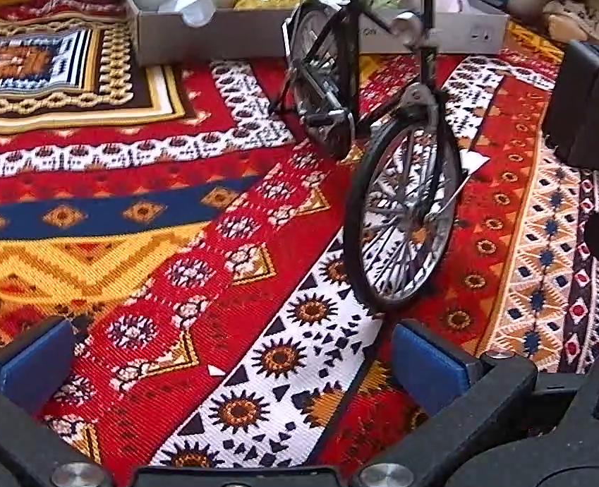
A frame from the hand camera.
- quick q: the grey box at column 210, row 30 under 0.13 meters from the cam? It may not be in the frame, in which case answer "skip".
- no
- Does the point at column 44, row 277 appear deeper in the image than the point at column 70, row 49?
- no
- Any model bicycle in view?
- yes
